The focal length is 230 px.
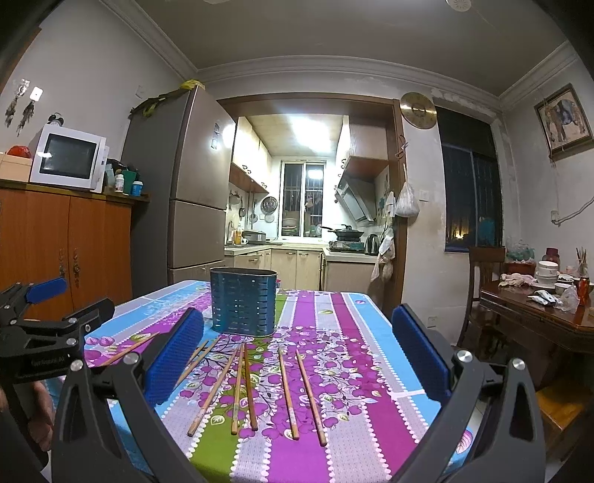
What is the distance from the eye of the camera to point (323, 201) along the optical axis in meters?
3.888

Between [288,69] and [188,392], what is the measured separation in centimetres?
220.4

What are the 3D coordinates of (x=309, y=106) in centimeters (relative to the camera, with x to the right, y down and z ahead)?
(10.1, -121.1, 171.7)

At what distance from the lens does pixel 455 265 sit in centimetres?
152.6

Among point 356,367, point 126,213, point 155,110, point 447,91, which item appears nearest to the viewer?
point 356,367

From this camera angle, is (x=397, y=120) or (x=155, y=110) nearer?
(x=155, y=110)

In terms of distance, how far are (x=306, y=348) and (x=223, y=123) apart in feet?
4.851

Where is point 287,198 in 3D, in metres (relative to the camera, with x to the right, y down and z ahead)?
(-0.194, -0.832, 3.957)

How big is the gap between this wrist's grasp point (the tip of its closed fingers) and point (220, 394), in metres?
0.246

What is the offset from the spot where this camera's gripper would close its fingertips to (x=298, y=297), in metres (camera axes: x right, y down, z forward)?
(-0.001, 0.148, 0.679)

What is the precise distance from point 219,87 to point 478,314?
10.005ft

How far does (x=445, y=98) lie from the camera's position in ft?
4.802

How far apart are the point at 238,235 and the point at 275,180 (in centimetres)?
126.3

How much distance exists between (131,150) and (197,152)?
1.726 feet

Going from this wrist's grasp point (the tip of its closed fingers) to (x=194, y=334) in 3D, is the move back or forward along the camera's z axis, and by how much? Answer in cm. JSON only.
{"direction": "back", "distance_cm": 2.6}

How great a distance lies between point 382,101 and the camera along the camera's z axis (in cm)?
152.4

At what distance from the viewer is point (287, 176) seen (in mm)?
3927

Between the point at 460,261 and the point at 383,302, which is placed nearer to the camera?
the point at 460,261

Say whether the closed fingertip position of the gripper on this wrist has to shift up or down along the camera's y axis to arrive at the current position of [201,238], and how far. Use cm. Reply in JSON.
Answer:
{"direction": "up", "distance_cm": 8.1}

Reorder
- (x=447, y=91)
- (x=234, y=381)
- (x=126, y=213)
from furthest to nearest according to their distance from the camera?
(x=447, y=91) > (x=126, y=213) > (x=234, y=381)

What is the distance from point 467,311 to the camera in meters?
1.462

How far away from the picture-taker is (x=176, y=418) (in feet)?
0.625

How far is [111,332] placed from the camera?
0.348m

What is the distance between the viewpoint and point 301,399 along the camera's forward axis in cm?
26.8

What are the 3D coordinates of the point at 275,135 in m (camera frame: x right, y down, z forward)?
(-0.322, -1.555, 2.939)

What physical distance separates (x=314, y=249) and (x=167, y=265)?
2.495 m

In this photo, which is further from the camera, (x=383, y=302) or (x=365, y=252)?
(x=365, y=252)
